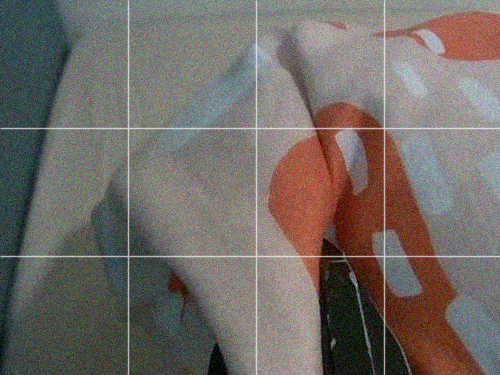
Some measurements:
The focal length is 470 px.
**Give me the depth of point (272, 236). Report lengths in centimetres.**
about 8.3 centimeters

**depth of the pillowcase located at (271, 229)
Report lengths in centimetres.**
about 8.5 centimeters

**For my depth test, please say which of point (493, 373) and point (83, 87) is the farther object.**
point (83, 87)

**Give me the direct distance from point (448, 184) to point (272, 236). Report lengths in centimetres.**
about 4.4 centimeters

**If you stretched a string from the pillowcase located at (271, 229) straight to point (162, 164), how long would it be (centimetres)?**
about 3.5 centimeters

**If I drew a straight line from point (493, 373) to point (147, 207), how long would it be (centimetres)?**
about 7.2 centimeters

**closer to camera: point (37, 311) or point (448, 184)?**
point (448, 184)

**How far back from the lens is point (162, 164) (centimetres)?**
about 10.7 centimeters

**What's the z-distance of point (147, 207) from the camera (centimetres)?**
about 9.4 centimeters

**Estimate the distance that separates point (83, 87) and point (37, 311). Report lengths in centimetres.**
about 37.5 centimeters

